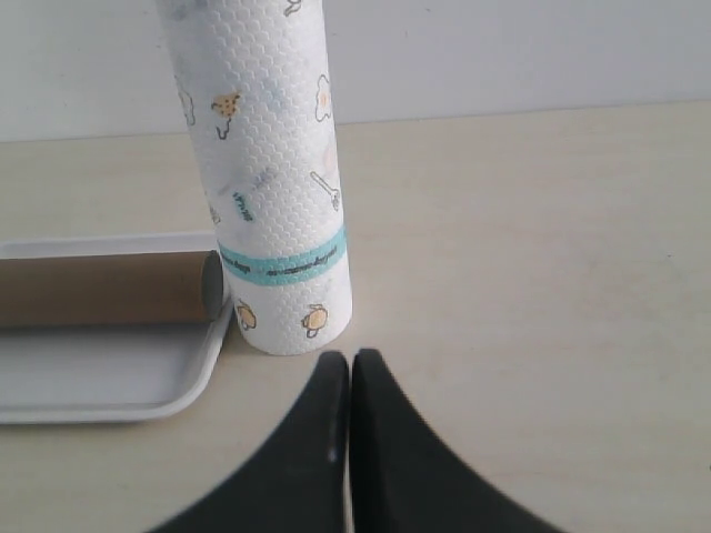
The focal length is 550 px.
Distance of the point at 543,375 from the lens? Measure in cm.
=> 32.9
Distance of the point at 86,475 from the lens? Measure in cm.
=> 30.5
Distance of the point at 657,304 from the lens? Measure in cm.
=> 36.8
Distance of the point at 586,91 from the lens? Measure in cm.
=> 63.7
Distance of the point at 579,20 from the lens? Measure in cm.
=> 59.3
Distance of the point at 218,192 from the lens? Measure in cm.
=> 30.5
